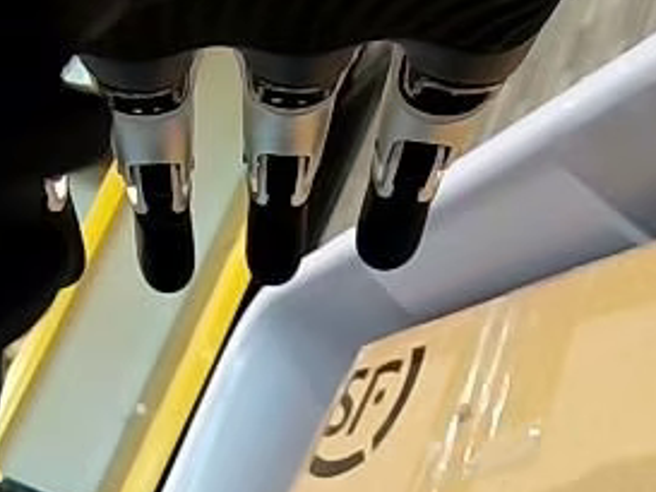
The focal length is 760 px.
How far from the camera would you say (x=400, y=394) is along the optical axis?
1.140 feet

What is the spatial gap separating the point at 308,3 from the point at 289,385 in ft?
1.223

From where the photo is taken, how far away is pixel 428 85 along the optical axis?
0.442 ft

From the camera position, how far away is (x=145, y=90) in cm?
13.7

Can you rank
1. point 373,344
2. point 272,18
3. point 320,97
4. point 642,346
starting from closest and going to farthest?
point 272,18 < point 320,97 < point 642,346 < point 373,344

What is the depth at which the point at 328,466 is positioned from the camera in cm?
36.2

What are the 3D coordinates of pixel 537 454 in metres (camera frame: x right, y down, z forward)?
(0.069, 0.069, 0.253)

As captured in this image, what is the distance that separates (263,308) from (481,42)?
0.366 meters

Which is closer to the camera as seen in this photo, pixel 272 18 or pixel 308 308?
pixel 272 18

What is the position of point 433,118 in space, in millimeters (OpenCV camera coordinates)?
(18, -22, 145)

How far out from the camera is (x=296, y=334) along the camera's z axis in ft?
1.484

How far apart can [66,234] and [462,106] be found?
8.8cm

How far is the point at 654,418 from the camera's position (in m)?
0.224

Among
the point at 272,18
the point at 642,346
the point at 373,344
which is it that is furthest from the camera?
the point at 373,344

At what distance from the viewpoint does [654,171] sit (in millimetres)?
268

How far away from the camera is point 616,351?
0.254 m

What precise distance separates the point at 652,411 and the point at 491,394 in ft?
0.242

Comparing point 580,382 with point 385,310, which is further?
point 385,310

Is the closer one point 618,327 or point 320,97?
point 320,97

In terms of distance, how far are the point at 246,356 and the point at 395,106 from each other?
32.3 centimetres

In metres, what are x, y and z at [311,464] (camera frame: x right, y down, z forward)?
(-0.008, 0.112, 0.378)

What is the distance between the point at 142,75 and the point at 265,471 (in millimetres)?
342

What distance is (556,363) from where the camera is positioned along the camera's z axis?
27.2 cm
